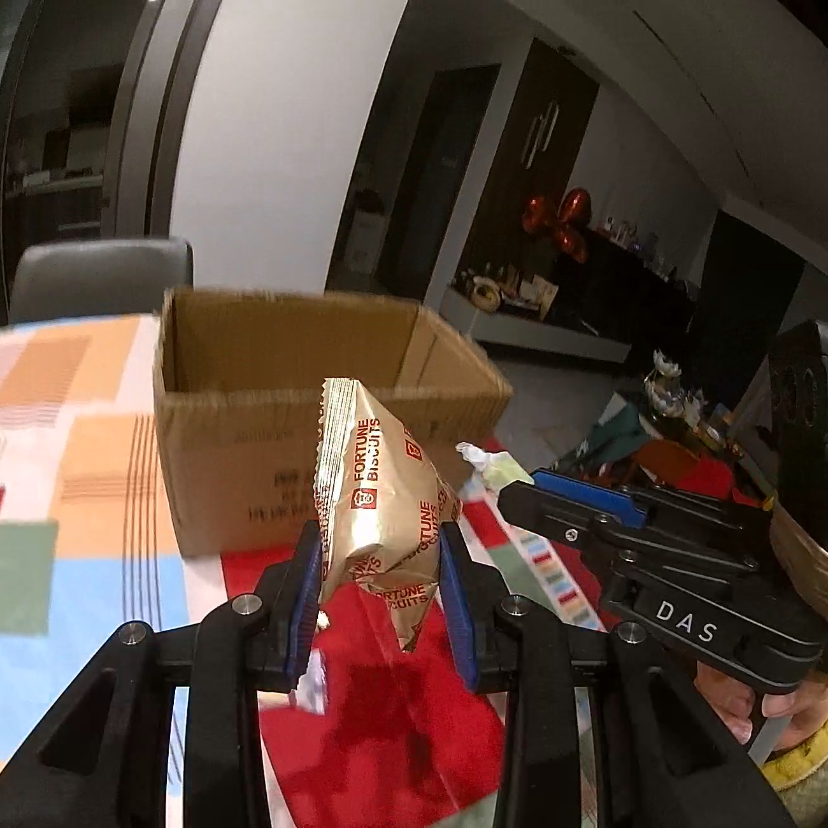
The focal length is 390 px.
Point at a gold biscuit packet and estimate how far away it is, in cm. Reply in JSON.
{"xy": [383, 499], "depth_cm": 10.3}
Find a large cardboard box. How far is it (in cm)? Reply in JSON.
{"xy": [242, 364], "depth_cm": 32.7}
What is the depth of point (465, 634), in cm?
7.3
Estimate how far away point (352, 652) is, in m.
0.24
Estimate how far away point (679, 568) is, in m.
0.09
